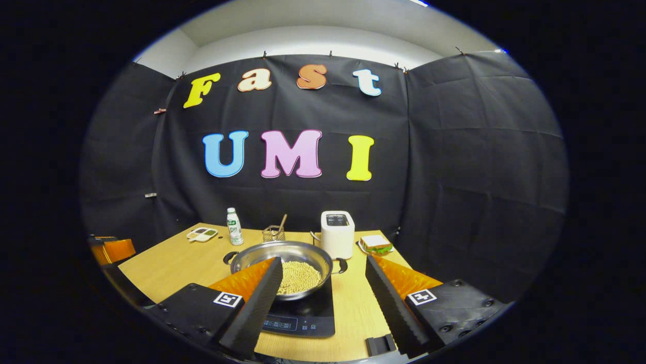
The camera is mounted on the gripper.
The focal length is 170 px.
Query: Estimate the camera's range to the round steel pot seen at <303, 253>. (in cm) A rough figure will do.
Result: Roughly 50 cm.
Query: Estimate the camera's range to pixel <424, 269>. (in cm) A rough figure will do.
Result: Roughly 79 cm.
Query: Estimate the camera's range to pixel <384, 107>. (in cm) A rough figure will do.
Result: Roughly 100 cm.
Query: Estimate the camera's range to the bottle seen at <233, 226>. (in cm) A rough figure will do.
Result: Roughly 67 cm.
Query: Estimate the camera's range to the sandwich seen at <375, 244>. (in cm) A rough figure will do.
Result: Roughly 62 cm.
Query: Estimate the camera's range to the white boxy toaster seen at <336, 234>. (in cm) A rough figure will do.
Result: Roughly 57 cm.
